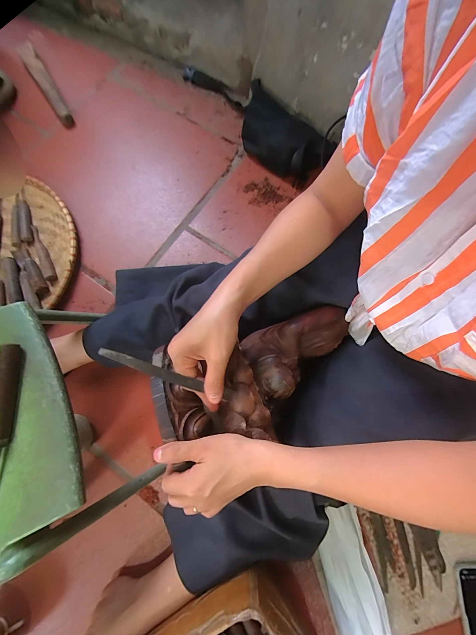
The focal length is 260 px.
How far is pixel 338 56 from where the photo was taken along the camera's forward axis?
1.748ft

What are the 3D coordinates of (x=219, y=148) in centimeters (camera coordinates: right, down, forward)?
(-4.9, -44.4, 69.0)

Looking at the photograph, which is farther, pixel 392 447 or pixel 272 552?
pixel 272 552

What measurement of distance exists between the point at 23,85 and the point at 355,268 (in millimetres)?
955

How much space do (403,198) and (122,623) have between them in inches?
26.09

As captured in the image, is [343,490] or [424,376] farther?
[424,376]

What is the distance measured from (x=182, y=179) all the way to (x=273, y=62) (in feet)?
1.096

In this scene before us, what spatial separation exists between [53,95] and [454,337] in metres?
0.963

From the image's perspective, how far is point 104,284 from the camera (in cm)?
60.8

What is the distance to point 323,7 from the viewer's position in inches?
19.40

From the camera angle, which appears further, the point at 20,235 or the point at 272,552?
the point at 20,235

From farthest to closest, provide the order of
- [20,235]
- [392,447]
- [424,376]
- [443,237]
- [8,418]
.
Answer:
[20,235] → [424,376] → [8,418] → [392,447] → [443,237]

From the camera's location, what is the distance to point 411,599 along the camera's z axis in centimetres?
45.1

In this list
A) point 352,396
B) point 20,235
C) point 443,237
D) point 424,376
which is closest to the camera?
point 443,237

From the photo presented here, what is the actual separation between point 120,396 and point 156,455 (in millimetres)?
310

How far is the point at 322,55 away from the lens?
54.5cm

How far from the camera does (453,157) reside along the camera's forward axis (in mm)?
187

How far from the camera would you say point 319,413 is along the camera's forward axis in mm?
394

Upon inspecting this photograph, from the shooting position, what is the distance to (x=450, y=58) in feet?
0.550

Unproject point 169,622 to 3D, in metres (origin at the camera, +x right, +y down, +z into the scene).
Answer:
(-0.103, 0.459, 0.394)

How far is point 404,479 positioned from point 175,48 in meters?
1.052

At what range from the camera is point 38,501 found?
276mm

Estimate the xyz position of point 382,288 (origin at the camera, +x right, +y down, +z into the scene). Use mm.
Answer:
(165, -33, 297)
